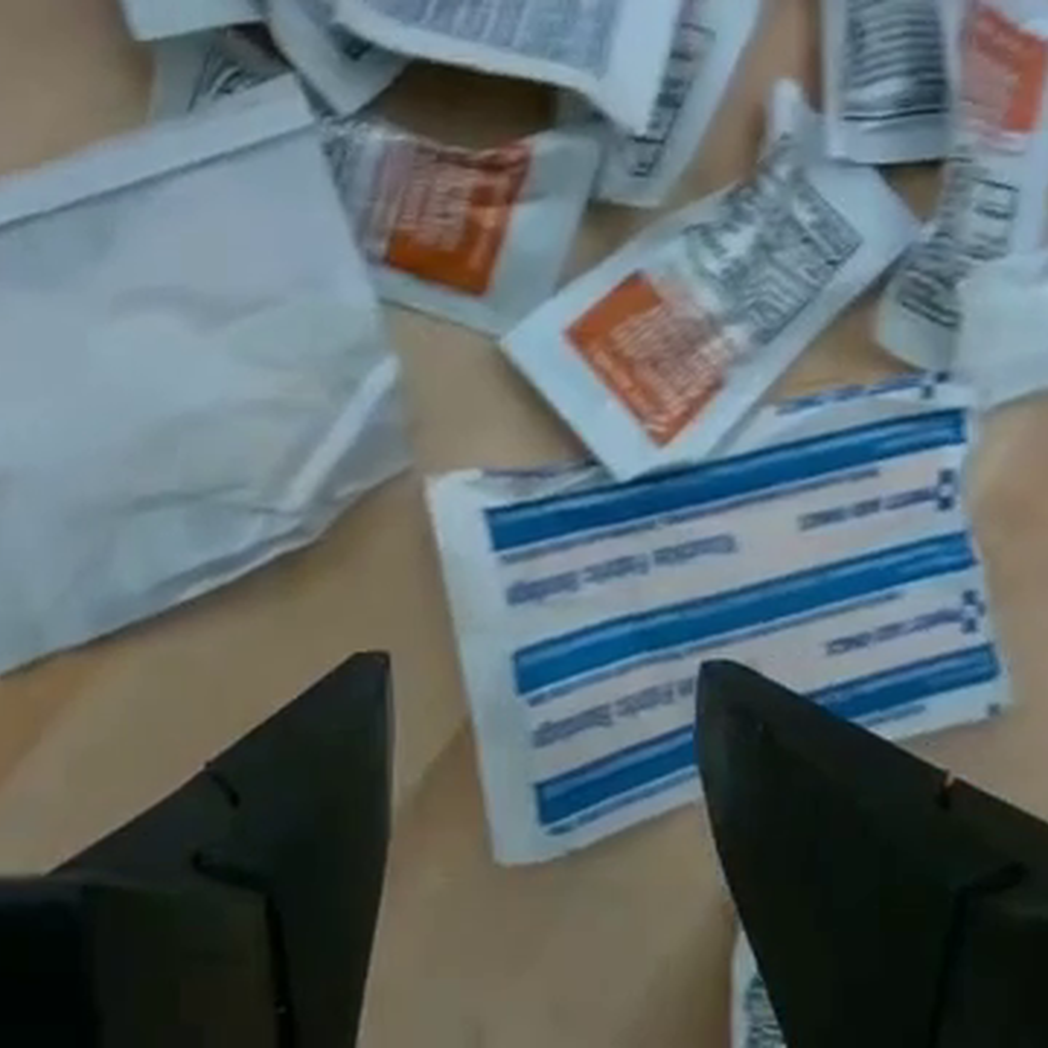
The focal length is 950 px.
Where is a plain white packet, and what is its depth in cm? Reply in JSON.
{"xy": [112, 365], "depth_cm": 12.6}
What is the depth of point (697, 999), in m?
0.160
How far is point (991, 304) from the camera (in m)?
0.161
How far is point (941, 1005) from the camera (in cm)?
6.1
